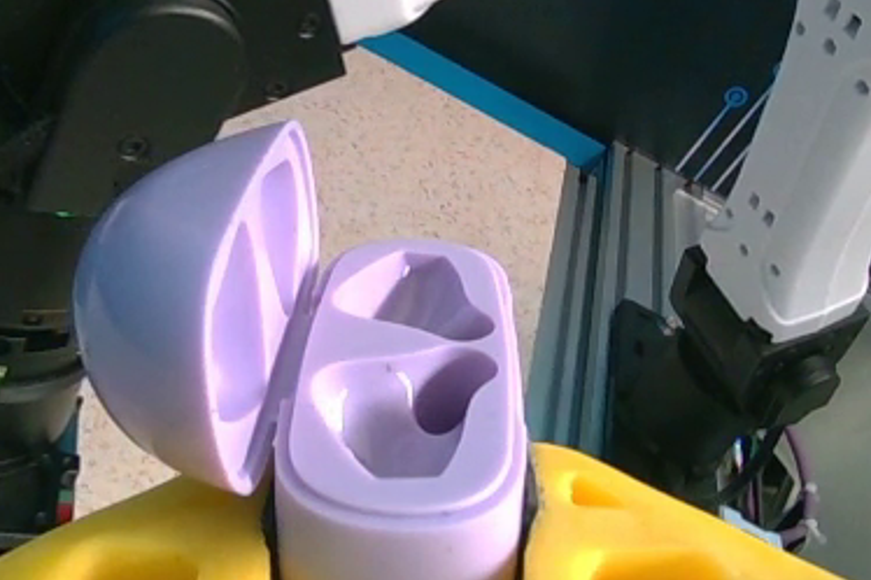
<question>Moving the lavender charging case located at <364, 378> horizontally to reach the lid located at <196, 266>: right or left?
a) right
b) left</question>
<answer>b)</answer>
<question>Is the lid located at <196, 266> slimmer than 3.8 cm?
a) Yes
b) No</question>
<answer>a)</answer>
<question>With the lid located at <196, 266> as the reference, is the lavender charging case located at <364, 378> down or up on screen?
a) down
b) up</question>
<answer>a)</answer>
